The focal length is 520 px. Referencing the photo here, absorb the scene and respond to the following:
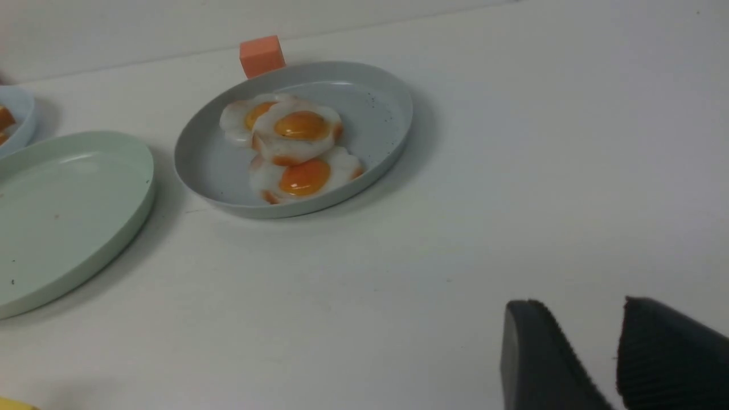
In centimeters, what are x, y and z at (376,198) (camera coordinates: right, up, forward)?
(0.1, 1.1, 35.4)

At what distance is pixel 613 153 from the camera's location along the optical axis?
349mm

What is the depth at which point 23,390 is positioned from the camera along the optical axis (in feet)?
0.95

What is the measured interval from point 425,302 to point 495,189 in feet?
0.33

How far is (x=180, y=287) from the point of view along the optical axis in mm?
326

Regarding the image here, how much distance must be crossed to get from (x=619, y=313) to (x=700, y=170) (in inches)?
4.97

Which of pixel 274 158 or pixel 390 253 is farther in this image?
pixel 274 158

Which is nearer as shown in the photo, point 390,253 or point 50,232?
point 390,253

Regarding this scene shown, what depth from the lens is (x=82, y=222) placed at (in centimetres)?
38.5

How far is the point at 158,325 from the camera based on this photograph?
12.08 inches

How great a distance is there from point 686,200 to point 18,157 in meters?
0.51

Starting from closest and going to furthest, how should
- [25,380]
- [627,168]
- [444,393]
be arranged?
[444,393], [25,380], [627,168]

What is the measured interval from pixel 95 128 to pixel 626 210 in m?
0.46

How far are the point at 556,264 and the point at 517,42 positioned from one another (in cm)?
26.1

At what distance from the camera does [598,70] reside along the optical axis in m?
0.42

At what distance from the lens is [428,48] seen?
49.4 cm

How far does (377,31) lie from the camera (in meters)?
0.54

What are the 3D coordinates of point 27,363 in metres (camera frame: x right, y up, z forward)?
(-0.203, -0.087, 0.302)

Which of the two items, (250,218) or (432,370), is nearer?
(432,370)

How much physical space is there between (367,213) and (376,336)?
0.10m

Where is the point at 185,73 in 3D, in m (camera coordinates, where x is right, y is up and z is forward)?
(-0.199, 0.148, 0.543)

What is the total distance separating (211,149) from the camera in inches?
16.22

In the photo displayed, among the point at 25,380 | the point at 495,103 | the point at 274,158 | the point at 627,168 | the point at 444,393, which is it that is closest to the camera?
the point at 444,393
